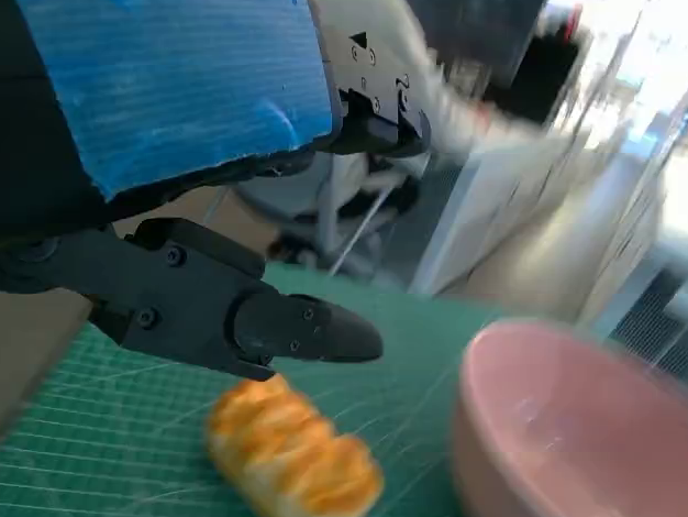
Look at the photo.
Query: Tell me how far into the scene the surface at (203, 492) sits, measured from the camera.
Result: About 24.7 centimeters
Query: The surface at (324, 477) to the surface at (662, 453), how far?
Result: About 23.6 centimeters
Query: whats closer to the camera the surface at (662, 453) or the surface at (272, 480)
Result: The surface at (272, 480)
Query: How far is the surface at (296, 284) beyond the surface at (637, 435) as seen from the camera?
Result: About 16.6 centimeters
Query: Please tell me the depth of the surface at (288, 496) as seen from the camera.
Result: About 22.3 centimeters
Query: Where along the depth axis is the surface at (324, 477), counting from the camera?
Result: About 23.1 centimeters
